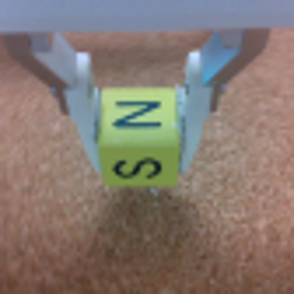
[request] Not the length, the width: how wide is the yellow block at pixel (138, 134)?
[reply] 1.4 in
